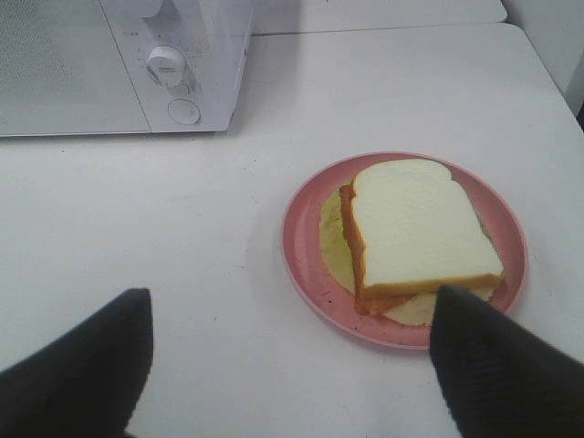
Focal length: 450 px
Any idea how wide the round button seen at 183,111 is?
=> About 0.035 m
